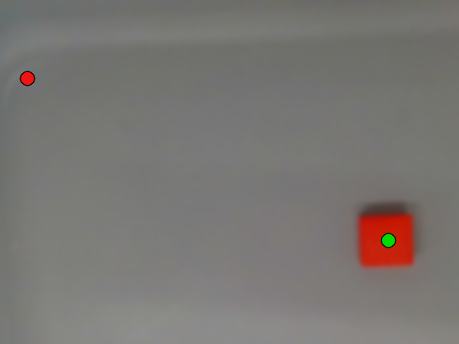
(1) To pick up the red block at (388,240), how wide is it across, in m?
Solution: It measures about 0.047 m.
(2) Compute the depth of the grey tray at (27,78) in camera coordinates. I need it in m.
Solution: Estimated at 0.479 m.
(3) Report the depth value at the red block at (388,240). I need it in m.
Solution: That's 0.461 m.
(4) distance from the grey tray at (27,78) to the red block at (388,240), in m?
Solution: About 0.351 m, straight-line.
